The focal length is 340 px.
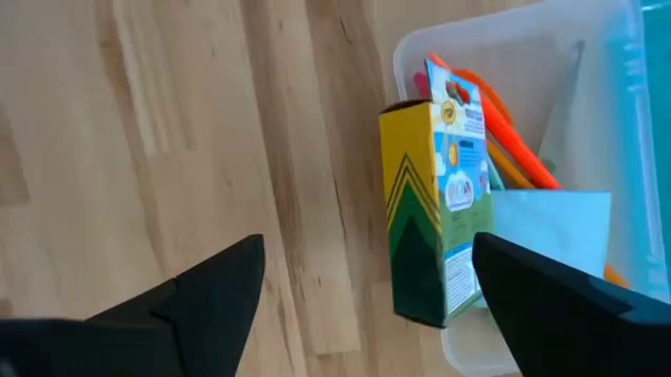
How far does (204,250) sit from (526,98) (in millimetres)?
247

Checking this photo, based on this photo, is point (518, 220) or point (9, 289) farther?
point (9, 289)

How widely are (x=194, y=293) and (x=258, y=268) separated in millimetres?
33

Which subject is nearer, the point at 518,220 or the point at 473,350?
the point at 518,220

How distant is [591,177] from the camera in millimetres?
225

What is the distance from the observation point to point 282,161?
239mm

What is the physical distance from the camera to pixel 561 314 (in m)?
0.070

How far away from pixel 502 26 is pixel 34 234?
0.362 meters

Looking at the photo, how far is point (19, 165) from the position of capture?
0.808 feet

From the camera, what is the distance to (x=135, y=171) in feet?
0.800

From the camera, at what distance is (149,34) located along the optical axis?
0.765 feet

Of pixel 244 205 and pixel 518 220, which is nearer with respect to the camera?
pixel 518 220

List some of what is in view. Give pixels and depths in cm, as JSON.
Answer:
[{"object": "yellow-and-green crayon box", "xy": [430, 209], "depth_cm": 15.2}, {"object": "light-blue notepad", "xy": [550, 226], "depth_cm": 20.1}]

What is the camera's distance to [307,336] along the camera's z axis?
25.5cm

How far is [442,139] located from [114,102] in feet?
0.743

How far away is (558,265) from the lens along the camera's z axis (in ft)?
0.263

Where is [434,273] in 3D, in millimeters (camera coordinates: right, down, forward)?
(42, 38, 153)

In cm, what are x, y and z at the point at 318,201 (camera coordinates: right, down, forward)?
(-1.6, 0.9, 24.1)
